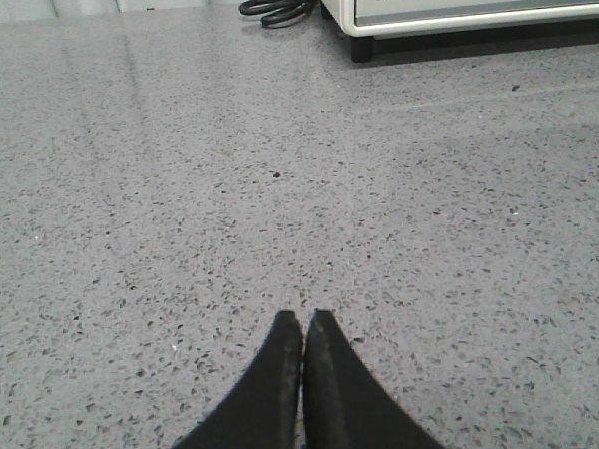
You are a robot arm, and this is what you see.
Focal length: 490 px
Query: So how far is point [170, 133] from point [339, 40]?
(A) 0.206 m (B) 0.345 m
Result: A
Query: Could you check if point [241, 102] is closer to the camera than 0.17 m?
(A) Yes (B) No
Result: B
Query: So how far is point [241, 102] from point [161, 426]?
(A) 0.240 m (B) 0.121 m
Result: A
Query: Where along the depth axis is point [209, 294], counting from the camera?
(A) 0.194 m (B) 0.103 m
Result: A
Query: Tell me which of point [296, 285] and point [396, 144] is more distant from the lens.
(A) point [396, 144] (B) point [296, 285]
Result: A
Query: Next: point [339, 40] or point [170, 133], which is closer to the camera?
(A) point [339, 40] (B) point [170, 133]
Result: B
